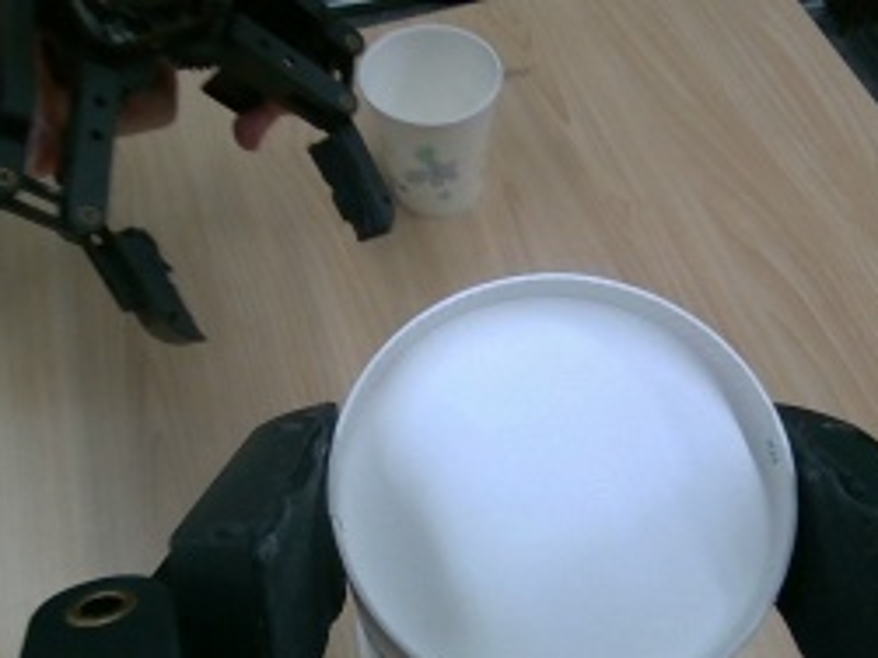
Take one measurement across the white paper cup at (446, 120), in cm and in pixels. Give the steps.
Physical size ≈ 5.6 cm
Opposite edges: (379, 120), (491, 120)
Size in the image = 491 - 379 = 112 px
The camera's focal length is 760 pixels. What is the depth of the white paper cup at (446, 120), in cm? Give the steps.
Depth = focal length · physical size / size in the image = 760 · 5.6 / 112 = 38.0 cm
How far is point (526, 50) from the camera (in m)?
0.505
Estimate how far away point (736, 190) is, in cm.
45.5
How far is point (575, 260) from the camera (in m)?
0.432
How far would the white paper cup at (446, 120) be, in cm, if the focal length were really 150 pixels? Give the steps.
Depth = focal length · physical size / size in the image = 150 · 5.6 / 112 = 7.5 cm
